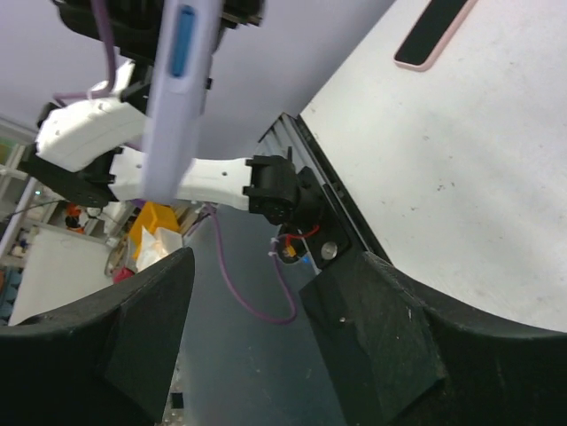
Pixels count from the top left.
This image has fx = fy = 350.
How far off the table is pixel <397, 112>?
~0 centimetres

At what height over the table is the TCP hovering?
~31 centimetres

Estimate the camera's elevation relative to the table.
~41 centimetres

